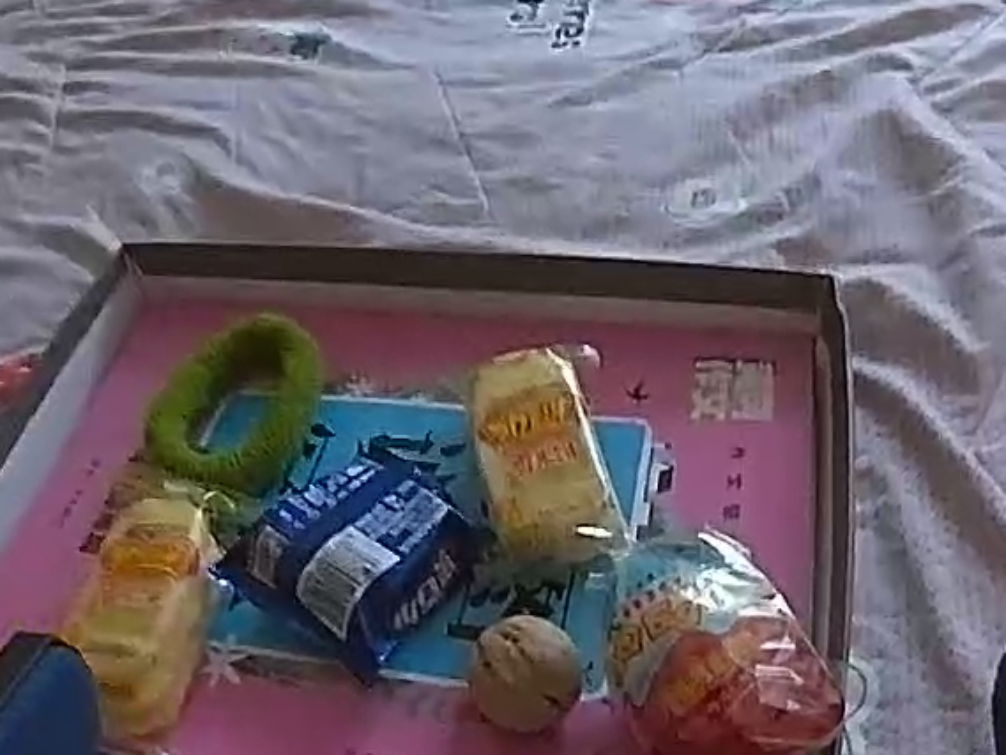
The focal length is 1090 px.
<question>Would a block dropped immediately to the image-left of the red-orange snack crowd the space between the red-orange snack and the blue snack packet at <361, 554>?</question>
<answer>yes</answer>
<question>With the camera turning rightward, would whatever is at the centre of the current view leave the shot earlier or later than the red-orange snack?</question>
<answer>earlier</answer>
